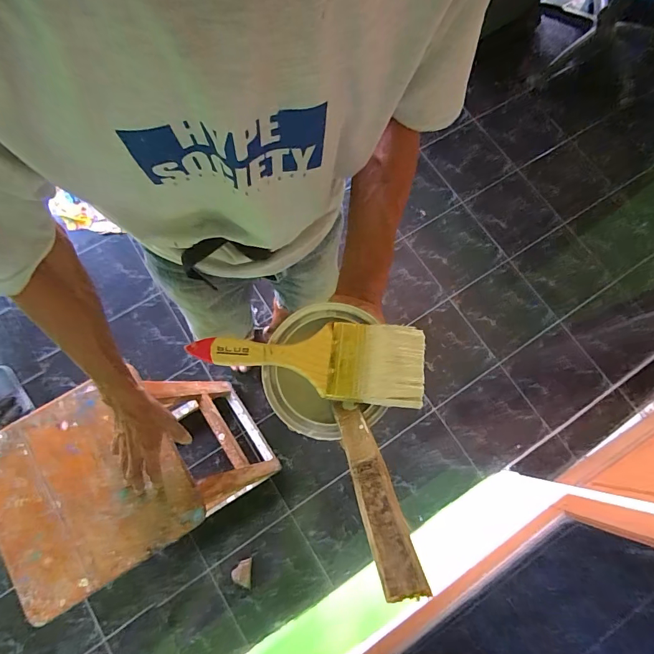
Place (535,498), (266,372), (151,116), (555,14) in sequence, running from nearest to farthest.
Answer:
(151,116)
(266,372)
(535,498)
(555,14)

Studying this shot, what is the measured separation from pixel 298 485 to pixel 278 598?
0.34 meters

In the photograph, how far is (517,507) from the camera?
3.983ft

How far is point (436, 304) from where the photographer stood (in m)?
1.50

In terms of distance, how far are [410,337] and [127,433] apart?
0.47 meters

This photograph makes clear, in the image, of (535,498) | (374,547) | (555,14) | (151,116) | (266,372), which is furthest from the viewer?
(555,14)

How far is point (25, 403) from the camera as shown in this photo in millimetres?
1366

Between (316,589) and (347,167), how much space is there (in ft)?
4.18

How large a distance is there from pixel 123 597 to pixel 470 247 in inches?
71.16

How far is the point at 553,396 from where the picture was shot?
142.3 centimetres

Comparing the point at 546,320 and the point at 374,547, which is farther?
the point at 546,320

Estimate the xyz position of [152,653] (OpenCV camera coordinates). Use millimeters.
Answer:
(-570, 1070, 1281)

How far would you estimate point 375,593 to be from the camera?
3.999ft

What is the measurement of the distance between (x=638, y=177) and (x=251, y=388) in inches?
83.75

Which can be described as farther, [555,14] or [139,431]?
[555,14]

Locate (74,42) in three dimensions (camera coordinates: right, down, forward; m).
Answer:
(-0.124, -0.140, 0.192)

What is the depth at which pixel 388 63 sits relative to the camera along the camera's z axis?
0.29m

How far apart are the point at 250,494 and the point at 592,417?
1.25m

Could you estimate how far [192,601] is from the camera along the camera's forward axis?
1.38 m

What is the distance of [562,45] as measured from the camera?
2.01 metres

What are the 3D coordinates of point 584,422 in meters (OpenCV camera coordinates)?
(0.926, 0.344, 1.407)

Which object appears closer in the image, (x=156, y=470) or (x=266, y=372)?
(x=266, y=372)

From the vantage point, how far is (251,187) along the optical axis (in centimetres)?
32.8
